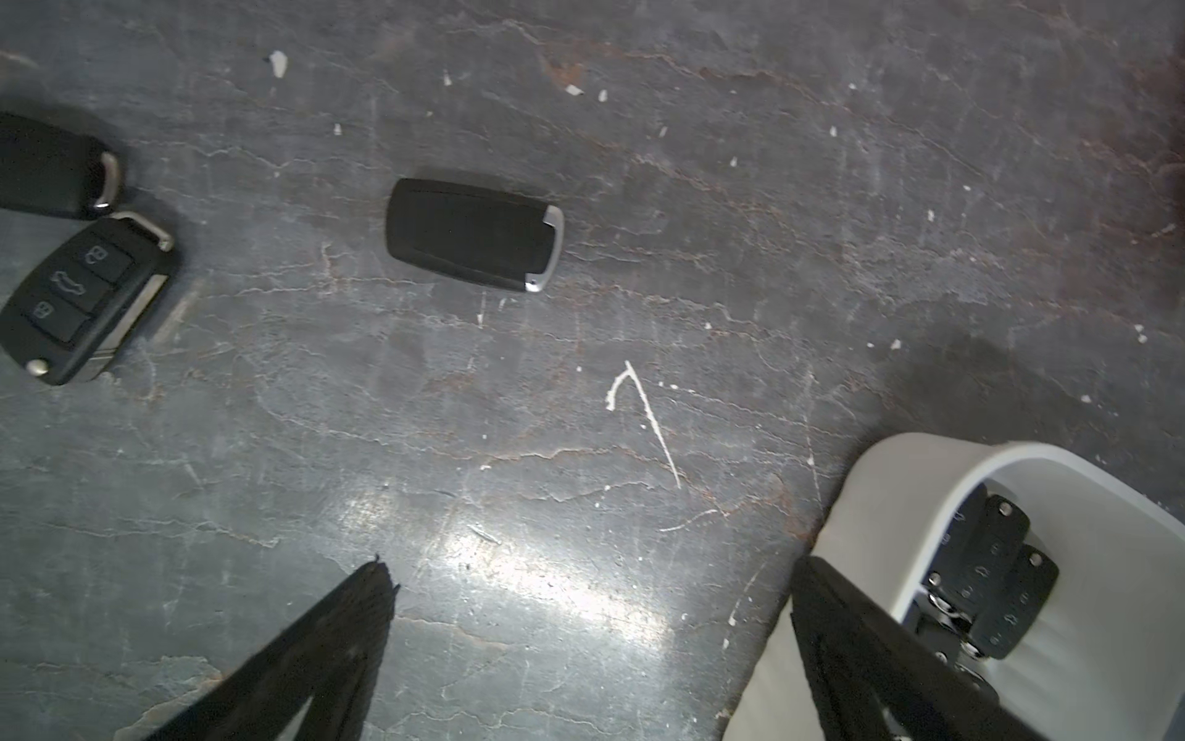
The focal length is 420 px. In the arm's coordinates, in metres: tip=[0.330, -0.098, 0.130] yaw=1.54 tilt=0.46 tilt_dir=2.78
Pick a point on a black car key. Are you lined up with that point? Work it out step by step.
Black car key: at (121, 281)
Where the gripper would land: (554, 452)
Gap right in the image ≈ -0.173 m
Gap up in the image ≈ 0.075 m
Image right, in the arm's axes = (cos(yaw), sin(yaw)) = (cos(1.54), sin(1.54)) = (0.031, 1.000)
Image up, in the arm's axes = (-sin(yaw), cos(yaw)) = (-1.000, 0.031)
Move = gap right * image right + gap up * image up = -0.173 * (0.031, 1.000) + 0.075 * (-1.000, 0.031) = (-0.080, -0.171) m
Goal = tip + move = (0.330, -0.098) + (-0.080, -0.171) = (0.250, -0.269) m
Length of the move = sqrt((-0.080)^2 + (-0.171)^2) = 0.189 m
Lined up (within 0.02 m)? 0.189 >= 0.02, so no
